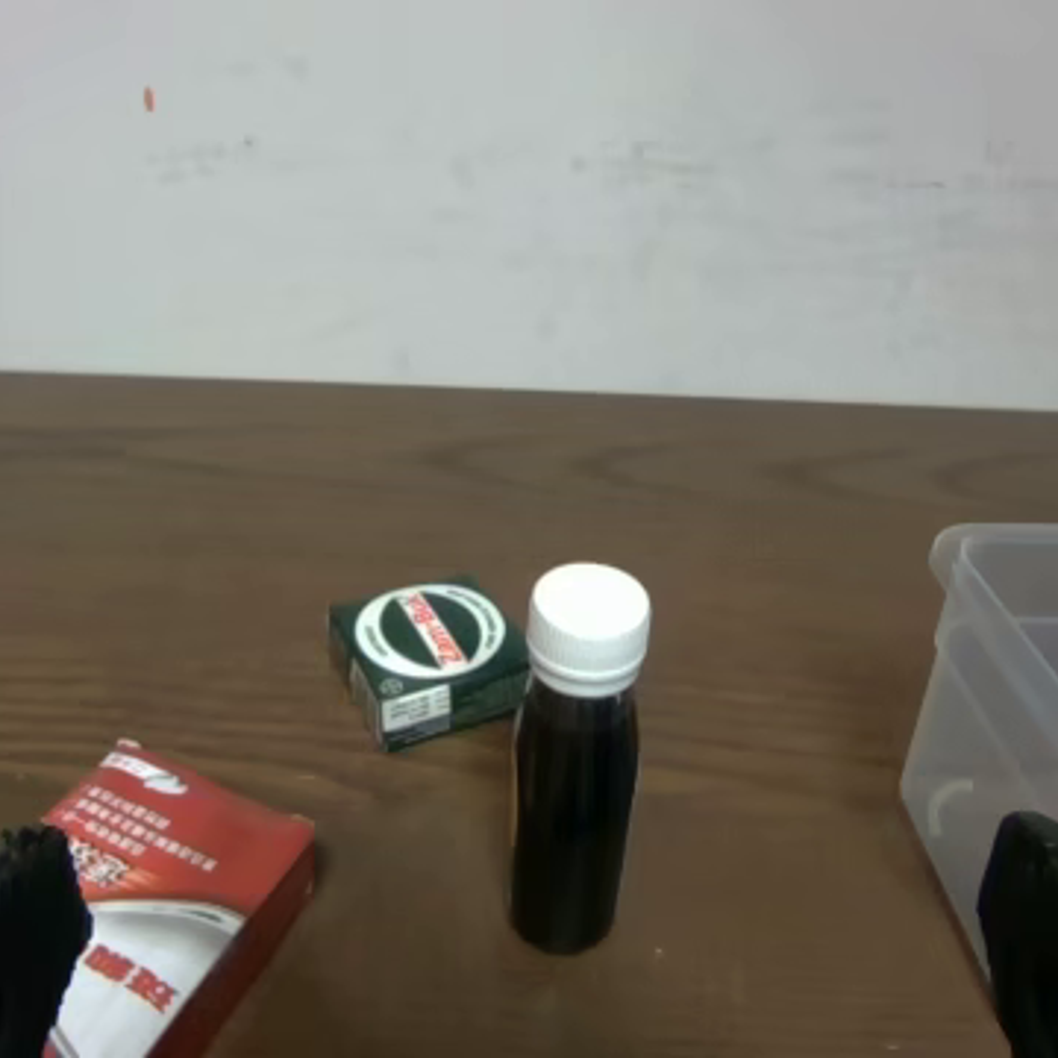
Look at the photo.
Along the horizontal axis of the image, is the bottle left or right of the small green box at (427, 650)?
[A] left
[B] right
[B] right

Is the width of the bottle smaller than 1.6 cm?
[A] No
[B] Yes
[A] No

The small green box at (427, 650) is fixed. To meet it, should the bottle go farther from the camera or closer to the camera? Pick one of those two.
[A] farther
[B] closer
[A] farther

